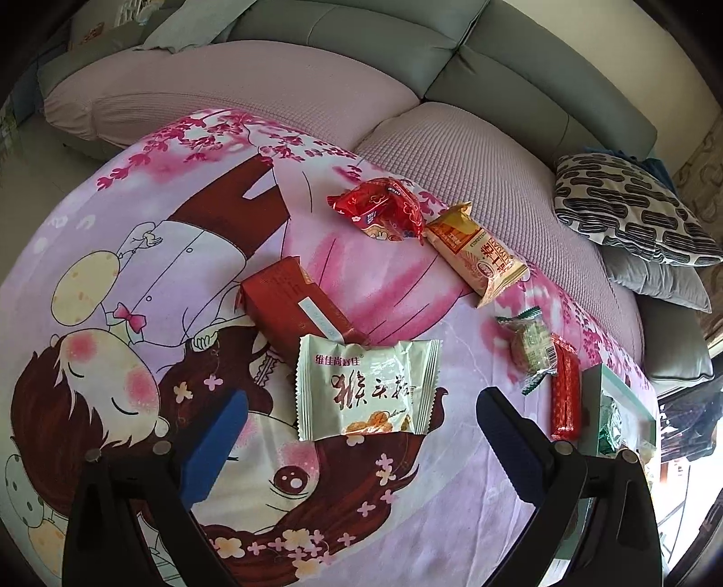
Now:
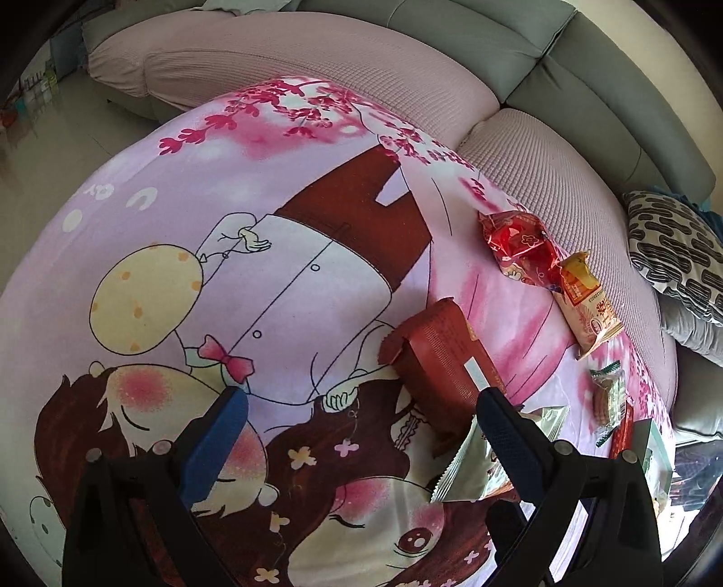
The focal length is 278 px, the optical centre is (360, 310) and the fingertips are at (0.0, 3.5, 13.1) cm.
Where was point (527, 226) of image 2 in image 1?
[375, 188]
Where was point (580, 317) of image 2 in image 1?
[465, 263]
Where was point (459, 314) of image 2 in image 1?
[293, 264]
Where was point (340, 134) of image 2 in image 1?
[227, 152]
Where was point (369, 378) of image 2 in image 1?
[228, 324]
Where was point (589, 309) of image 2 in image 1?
[473, 253]
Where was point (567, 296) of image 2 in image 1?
[445, 246]
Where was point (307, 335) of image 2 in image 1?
[181, 295]
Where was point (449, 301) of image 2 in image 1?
[290, 258]
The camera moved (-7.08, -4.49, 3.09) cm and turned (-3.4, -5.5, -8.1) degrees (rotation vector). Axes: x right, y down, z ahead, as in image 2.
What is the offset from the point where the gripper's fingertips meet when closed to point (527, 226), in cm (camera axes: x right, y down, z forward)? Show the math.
In image 1: (375, 188)
Lens distortion: too large to triangulate
Depth by eye ≈ 16.1 cm
Right of the camera ≈ 11.6 cm
Down from the camera ≈ -5.9 cm
From the fingertips = (right, down, depth) - fingertips = (11.6, -5.9, 16.1) - (0.0, 3.5, 13.1) = (11.6, -9.4, 3.0) cm
Between the fingers? no
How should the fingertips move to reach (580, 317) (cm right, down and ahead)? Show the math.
In image 1: (465, 263)
Lens distortion: too large to triangulate
Depth by eye ≈ 18.4 cm
Right of the camera ≈ 19.0 cm
Down from the camera ≈ 0.6 cm
From the fingertips = (right, down, depth) - fingertips = (19.0, 0.6, 18.4) - (0.0, 3.5, 13.1) = (19.0, -2.9, 5.3) cm
Between the fingers? no
